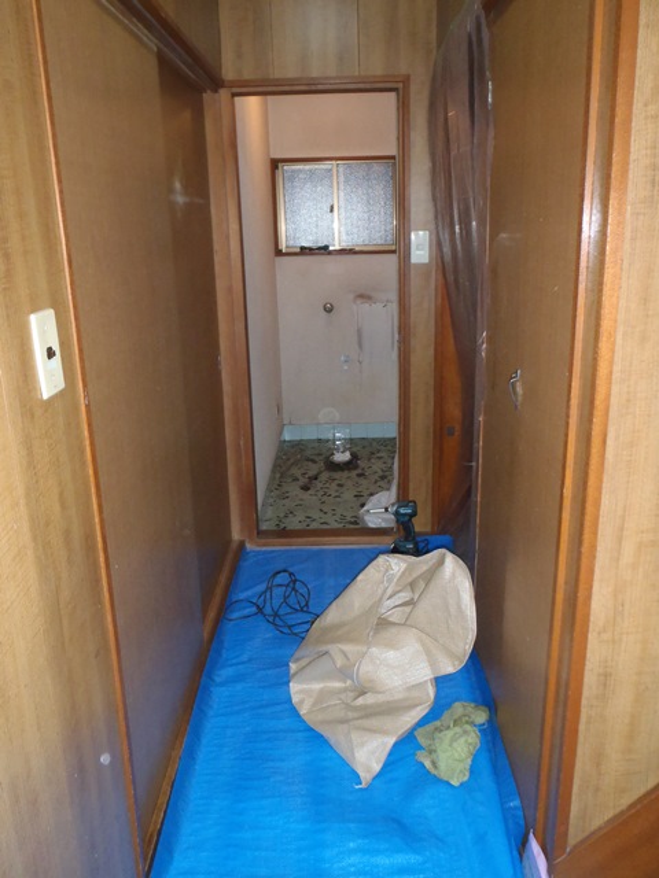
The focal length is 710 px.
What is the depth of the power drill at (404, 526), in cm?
299.1
